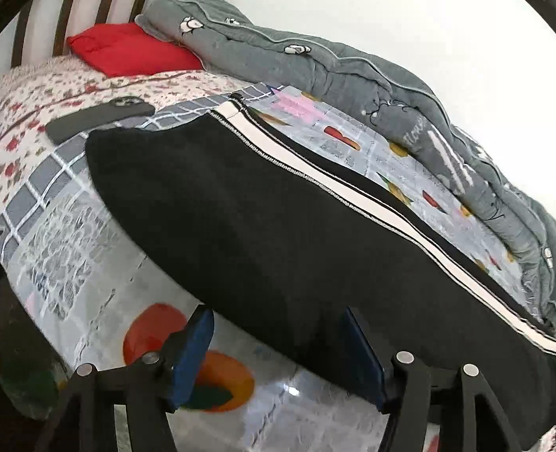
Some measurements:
Quick one: the point at column 280, row 289 or the point at column 362, row 252, which is farther out from the camera? the point at column 362, row 252
Need depth of the point at column 232, row 399 from the camera. about 11.6 centimetres
Out of the point at column 260, row 100 and the point at column 106, row 261, which is closer in? the point at column 106, row 261
Which is nearer to us in this shot, the point at column 439, row 134 or the point at column 268, row 268? the point at column 268, row 268
How far apart, point to point, are the point at column 268, row 268 and the point at column 439, row 134? about 57.3 centimetres
How distant is the point at column 106, row 261 from the point at column 260, row 100? about 42.8 centimetres
Tell me the distance between the point at column 232, row 399 and the point at column 362, row 252. about 14.6 centimetres
